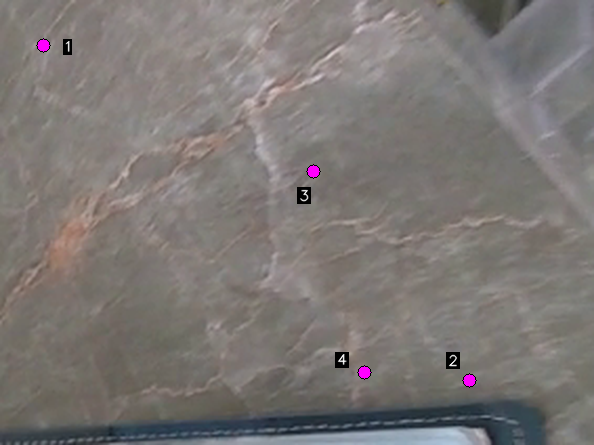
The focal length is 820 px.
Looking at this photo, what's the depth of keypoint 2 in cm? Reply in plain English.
Measured from the camera, keypoint 2 is 16.2 centimeters away.
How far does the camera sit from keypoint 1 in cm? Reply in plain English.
In camera coordinates, keypoint 1 has a depth of 23.1 centimeters.
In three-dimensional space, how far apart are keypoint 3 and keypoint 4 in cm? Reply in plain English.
As the crow flies, keypoint 3 to keypoint 4 is 4.6 centimeters.
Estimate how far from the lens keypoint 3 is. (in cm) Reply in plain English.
The distance between the lens and keypoint 3 is 18.5 centimeters.
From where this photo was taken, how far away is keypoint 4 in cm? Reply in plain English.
Looking through the camera, keypoint 4 is about 17.2 centimeters away.
